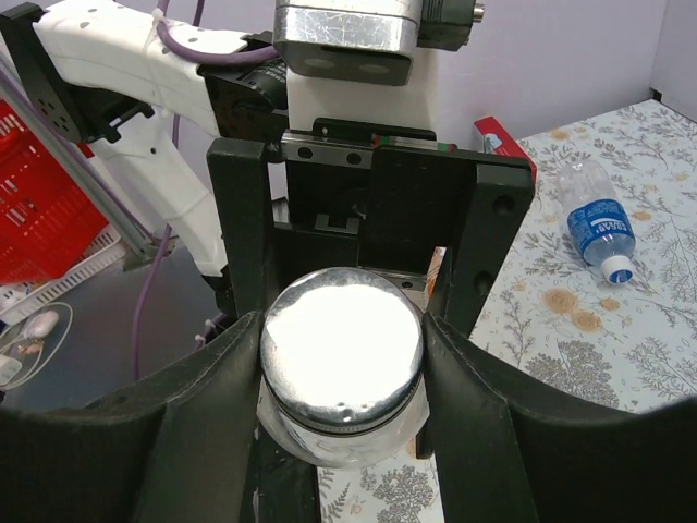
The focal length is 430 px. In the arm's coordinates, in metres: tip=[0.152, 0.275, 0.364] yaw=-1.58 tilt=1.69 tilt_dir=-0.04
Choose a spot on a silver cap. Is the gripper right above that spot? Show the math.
Silver cap: pixel (342, 348)
Going straight down, the gripper lands at: (344, 321)
Gap right in the image ~ 0.002 m
Gap up in the image ~ -0.019 m
Image right, in the arm's axes = (cos(yaw), sin(yaw)) = (cos(-1.58), sin(-1.58)) = (-0.009, -1.000)
Image up, in the arm's axes = (-sin(yaw), cos(yaw)) = (1.000, -0.009)
Move = gap right * image right + gap up * image up = 0.002 * (-0.009, -1.000) + (-0.019) * (1.000, -0.009) = (-0.019, -0.002) m
Goal = tip + move = (0.152, 0.275) + (-0.019, -0.002) = (0.133, 0.273) m
Distance to move = sqrt((-0.019)**2 + (-0.002)**2) = 0.019 m
Lined up (within 0.02 m)? 0.019 < 0.02, so yes
